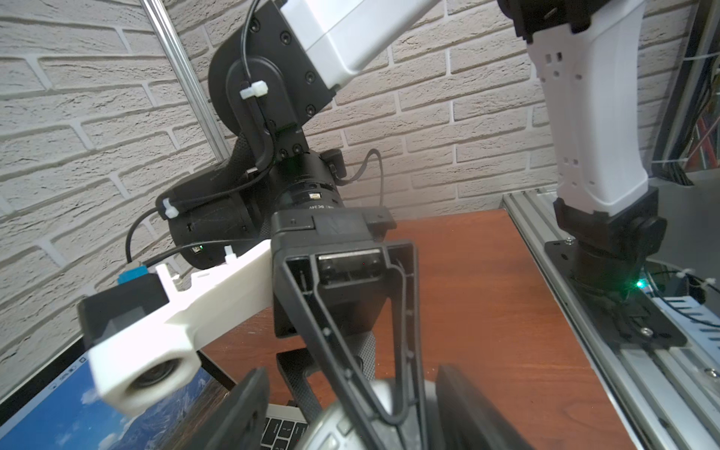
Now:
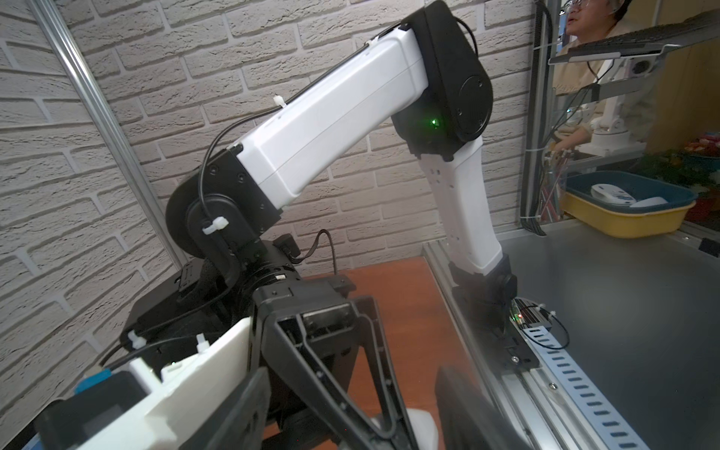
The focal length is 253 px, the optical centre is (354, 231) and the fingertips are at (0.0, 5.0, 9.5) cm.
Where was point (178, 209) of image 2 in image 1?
[219, 71]
